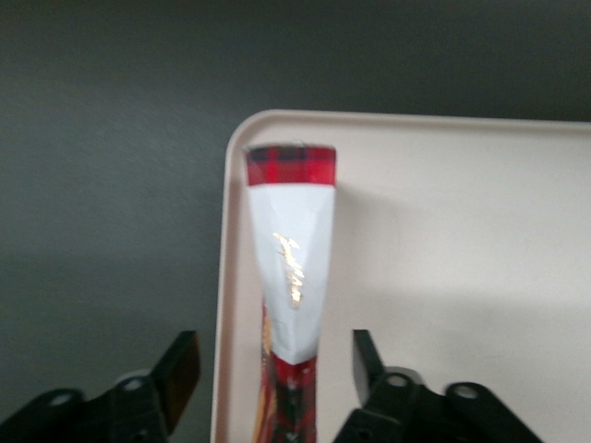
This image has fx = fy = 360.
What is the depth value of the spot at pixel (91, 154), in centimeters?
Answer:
26.4 centimeters
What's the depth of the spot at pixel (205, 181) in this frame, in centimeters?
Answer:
25.9 centimeters
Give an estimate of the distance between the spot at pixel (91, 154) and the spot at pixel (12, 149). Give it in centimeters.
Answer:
6.1 centimeters
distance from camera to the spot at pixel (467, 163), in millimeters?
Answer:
249 millimeters
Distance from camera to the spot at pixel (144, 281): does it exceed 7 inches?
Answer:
Yes
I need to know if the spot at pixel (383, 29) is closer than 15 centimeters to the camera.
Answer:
No
